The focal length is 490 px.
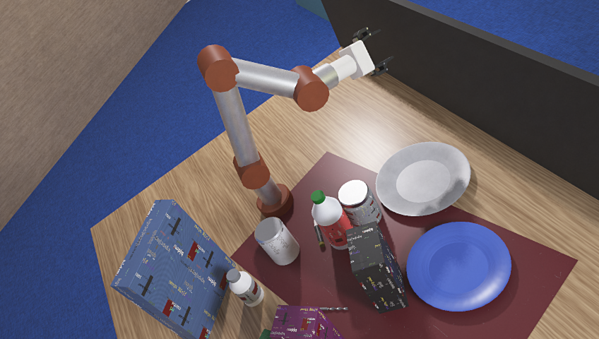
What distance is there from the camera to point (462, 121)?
4.201 feet

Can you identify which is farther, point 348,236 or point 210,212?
point 210,212

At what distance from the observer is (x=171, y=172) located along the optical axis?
1.654m

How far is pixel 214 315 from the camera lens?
3.887 ft

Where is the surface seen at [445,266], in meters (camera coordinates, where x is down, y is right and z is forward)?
(0.204, 0.306, 1.032)

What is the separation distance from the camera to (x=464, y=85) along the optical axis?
45.81 inches

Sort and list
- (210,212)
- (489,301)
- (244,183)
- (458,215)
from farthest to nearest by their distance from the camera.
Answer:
1. (210,212)
2. (244,183)
3. (458,215)
4. (489,301)

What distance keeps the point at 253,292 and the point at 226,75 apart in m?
0.498

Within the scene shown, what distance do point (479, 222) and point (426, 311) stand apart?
0.233m

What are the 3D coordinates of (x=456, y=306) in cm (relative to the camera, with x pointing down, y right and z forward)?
(26.6, 30.6, 95.8)

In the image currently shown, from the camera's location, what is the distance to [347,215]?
1151 mm

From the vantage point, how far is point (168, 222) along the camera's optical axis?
3.492 ft

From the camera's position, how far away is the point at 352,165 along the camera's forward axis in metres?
1.336

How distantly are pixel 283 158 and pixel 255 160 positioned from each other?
0.883 feet

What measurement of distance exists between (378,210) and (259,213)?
14.07 inches

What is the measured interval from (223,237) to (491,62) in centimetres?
80.6

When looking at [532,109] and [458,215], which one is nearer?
[532,109]

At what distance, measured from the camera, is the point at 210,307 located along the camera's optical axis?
117.2 cm

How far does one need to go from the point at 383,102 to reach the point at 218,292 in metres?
0.712

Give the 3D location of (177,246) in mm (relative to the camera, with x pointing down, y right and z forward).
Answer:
(170, -268, 1085)

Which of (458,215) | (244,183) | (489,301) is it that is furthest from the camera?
(244,183)

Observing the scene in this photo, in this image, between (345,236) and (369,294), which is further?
(345,236)

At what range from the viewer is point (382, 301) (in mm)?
990
